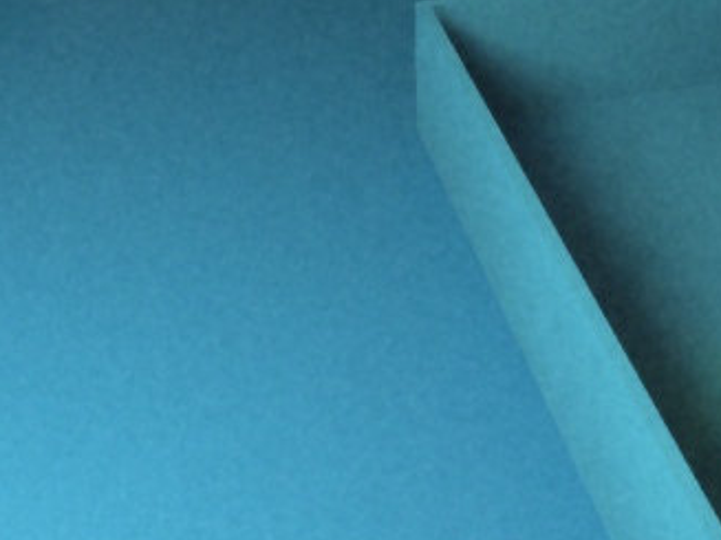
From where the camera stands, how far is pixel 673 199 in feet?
1.831

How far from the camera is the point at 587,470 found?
1.410ft

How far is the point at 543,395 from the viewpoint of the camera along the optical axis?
47.0 centimetres

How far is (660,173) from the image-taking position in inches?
22.61

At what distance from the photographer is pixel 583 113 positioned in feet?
2.020

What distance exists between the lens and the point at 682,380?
470mm

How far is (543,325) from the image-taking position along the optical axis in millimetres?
452
